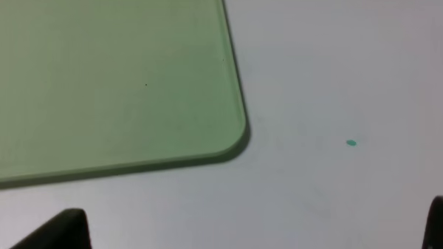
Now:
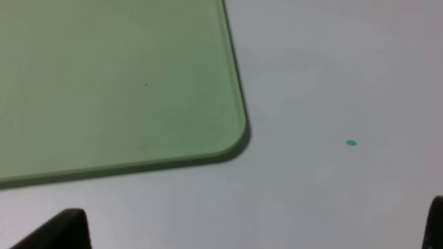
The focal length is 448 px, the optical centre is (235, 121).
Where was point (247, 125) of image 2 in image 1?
[247, 125]
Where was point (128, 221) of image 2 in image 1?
[128, 221]
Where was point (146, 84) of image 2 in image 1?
[146, 84]
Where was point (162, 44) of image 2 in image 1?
[162, 44]
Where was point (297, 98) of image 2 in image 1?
[297, 98]
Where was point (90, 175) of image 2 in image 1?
[90, 175]
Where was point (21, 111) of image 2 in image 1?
[22, 111]
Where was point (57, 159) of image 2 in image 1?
[57, 159]
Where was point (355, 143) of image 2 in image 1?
[355, 143]
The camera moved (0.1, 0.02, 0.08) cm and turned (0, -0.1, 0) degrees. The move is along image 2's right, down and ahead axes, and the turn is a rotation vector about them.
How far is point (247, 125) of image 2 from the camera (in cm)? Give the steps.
Match in image 1: (247, 125)
Lens distortion: small
Without the rotation = (247, 125) rotated by (0, 0.1, 0) degrees = (248, 125)
Disparity in x = 248 − 247 = 1 px, too small to triangulate
Depth ≈ 40.5 cm
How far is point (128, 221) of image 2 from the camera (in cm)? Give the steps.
Match in image 1: (128, 221)
Lens distortion: small
Without the rotation = (128, 221) rotated by (0, 0.1, 0) degrees = (129, 221)
Disparity in x = 129 − 128 = 1 px, too small to triangulate
Depth ≈ 35.5 cm
